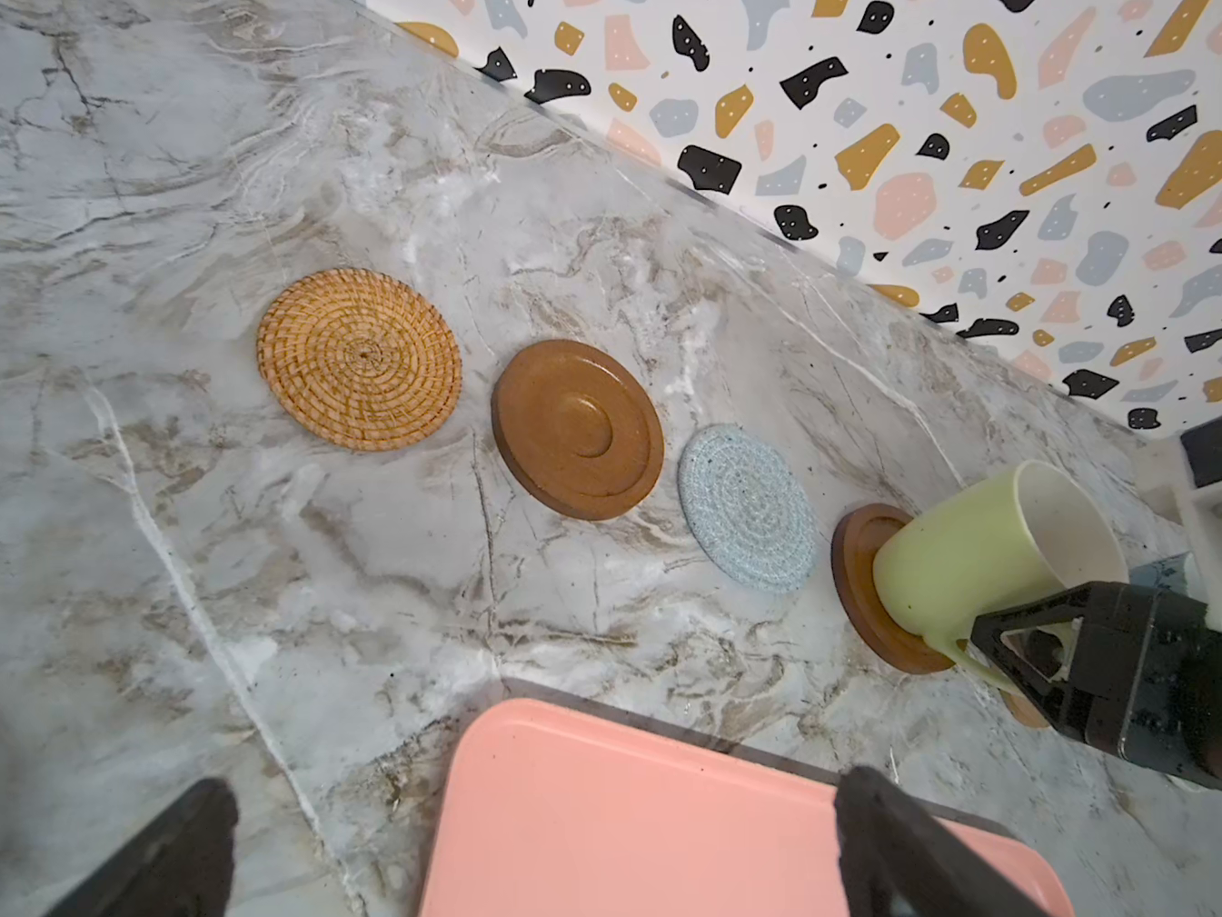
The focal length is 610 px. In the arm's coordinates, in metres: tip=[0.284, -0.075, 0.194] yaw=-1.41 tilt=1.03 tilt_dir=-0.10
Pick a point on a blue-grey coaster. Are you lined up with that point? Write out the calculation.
Blue-grey coaster: pixel (745, 521)
Where the gripper would land, going straight down: (342, 830)
Offset right in the picture ≈ 0.225 m
Offset up in the picture ≈ 0.158 m
Picture right, in the arm's axes = (cos(yaw), sin(yaw)) = (cos(-1.41), sin(-1.41)) = (0.160, -0.987)
Picture up, in the arm's axes = (-sin(yaw), cos(yaw)) = (0.987, 0.160)
Move = offset right × picture right + offset up × picture up = 0.225 × (0.160, -0.987) + 0.158 × (0.987, 0.160) = (0.192, -0.197) m
Goal = tip + move = (0.284, -0.075) + (0.192, -0.197) = (0.476, -0.272) m
Length of the move = √(0.192² + (-0.197)²) = 0.275 m
Lined up (within 0.02 m)? 0.275 ≥ 0.02, so no
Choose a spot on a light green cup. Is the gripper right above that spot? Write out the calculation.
Light green cup: pixel (993, 542)
Where the gripper would land, going straight down: (342, 830)
Offset right in the picture ≈ 0.309 m
Offset up in the picture ≈ 0.123 m
Picture right, in the arm's axes = (cos(yaw), sin(yaw)) = (cos(-1.41), sin(-1.41)) = (0.160, -0.987)
Picture up, in the arm's axes = (-sin(yaw), cos(yaw)) = (0.987, 0.160)
Move = offset right × picture right + offset up × picture up = 0.309 × (0.160, -0.987) + 0.123 × (0.987, 0.160) = (0.171, -0.285) m
Goal = tip + move = (0.284, -0.075) + (0.171, -0.285) = (0.455, -0.360) m
Length of the move = √(0.171² + (-0.285)²) = 0.332 m
Lined up (within 0.02 m)? 0.332 ≥ 0.02, so no
